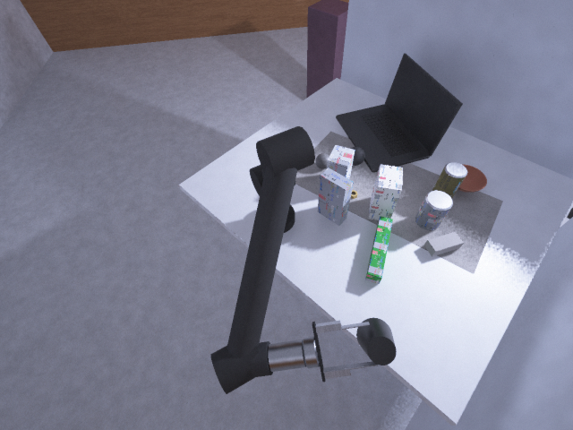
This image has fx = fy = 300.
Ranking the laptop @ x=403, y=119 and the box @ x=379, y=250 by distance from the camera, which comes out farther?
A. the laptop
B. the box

A

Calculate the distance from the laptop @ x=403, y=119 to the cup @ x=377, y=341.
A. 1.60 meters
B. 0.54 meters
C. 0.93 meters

C

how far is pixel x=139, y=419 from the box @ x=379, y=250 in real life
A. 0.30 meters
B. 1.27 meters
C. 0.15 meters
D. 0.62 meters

B

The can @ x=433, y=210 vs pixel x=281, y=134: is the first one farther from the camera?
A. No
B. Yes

B

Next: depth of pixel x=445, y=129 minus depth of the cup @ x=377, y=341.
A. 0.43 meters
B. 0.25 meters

A

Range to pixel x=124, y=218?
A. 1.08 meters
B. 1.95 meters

B

